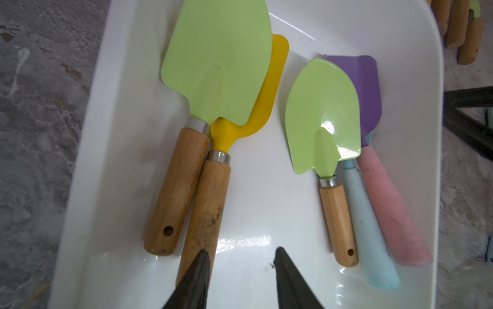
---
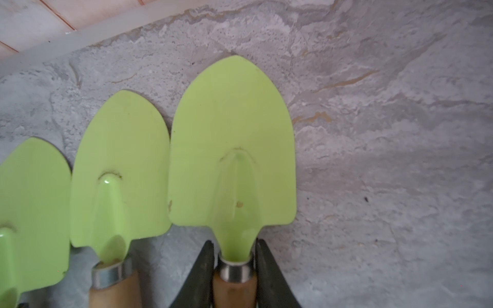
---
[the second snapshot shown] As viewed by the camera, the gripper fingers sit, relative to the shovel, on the right.
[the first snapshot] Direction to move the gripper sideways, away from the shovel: left.
